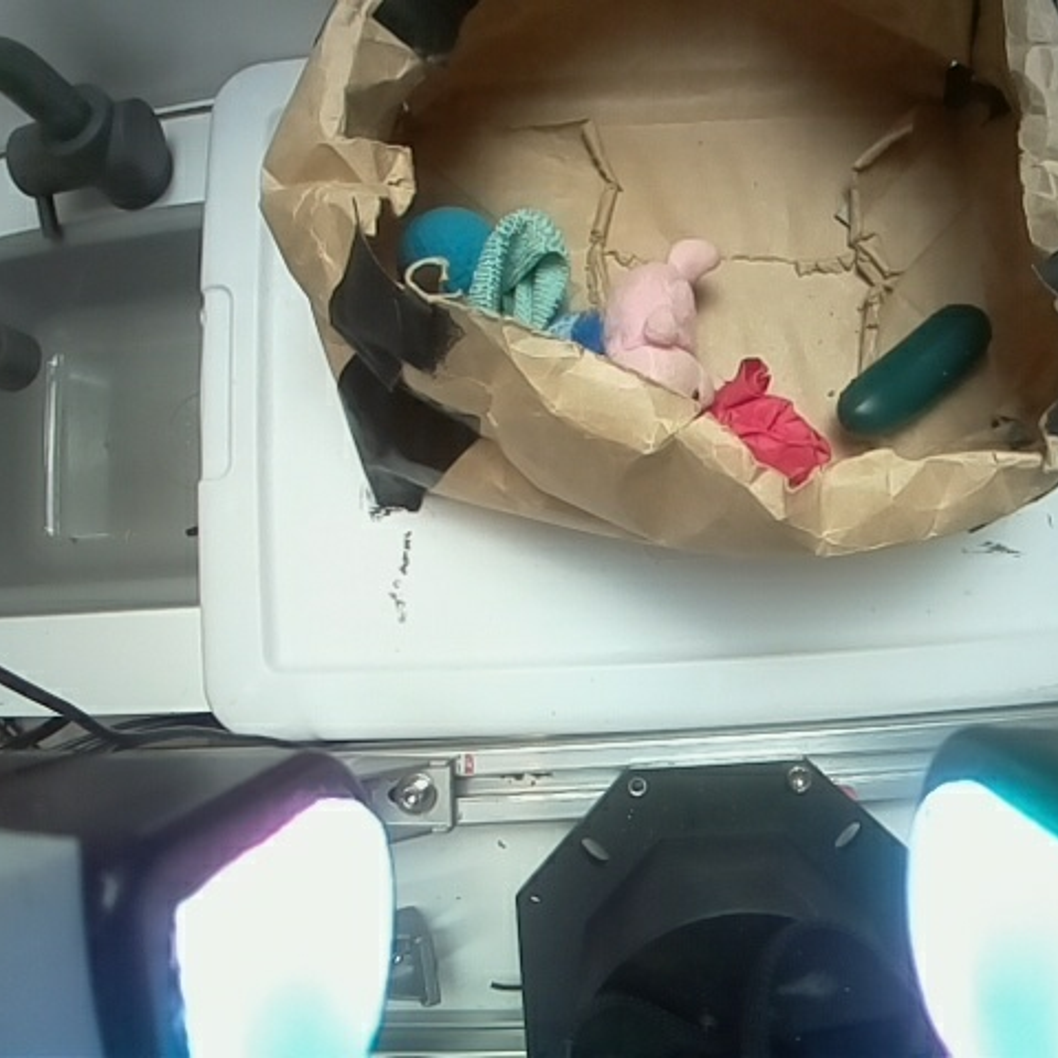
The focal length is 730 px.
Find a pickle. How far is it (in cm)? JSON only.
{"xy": [915, 369], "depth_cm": 27.4}
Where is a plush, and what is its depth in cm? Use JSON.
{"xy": [662, 316], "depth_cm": 26.0}
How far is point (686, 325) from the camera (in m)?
0.270
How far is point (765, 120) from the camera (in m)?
0.305
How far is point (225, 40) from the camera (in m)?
0.296
